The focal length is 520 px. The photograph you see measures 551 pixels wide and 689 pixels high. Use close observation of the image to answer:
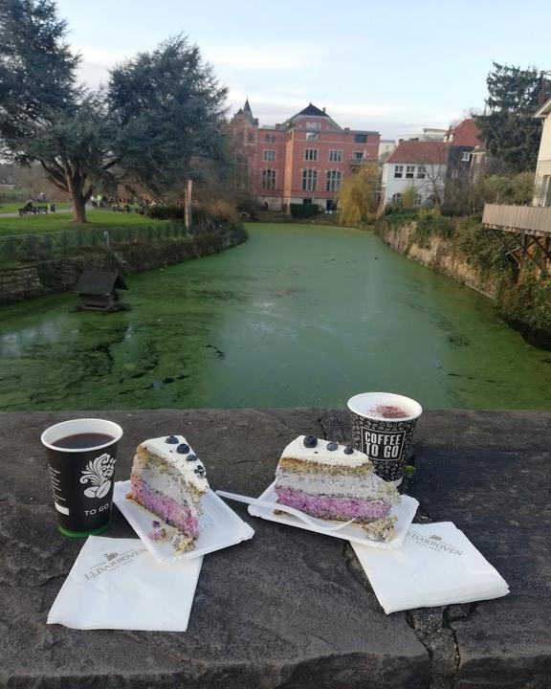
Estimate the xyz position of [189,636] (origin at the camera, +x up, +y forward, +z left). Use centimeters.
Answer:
(-87, 154, 26)

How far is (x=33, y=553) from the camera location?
73.9 inches

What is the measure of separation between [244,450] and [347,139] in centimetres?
5944

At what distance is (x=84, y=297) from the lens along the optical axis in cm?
1243

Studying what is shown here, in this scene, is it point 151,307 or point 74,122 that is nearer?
point 151,307

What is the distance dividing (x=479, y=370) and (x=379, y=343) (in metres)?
2.28

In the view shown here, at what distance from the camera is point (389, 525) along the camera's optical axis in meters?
1.90

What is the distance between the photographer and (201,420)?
10.2ft

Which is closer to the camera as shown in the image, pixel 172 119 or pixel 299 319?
pixel 299 319

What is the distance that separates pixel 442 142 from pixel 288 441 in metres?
51.1

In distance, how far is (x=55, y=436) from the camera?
1893 mm

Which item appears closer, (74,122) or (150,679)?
(150,679)

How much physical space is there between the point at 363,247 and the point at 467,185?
260 inches

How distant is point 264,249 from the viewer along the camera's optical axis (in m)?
27.9

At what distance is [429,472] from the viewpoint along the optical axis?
2.59 meters

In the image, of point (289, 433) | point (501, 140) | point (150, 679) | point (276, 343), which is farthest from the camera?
point (501, 140)

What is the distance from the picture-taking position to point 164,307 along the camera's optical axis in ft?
44.1

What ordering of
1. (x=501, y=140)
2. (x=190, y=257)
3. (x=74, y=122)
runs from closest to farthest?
(x=74, y=122)
(x=190, y=257)
(x=501, y=140)

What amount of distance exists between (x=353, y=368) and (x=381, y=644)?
783cm

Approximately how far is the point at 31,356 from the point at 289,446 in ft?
27.5

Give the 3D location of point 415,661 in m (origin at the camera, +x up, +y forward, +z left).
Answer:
(-0.92, 1.51, -0.41)

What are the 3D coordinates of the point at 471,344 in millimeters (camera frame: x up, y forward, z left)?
(-10, 11180, -4222)

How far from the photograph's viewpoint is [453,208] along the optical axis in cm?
2661
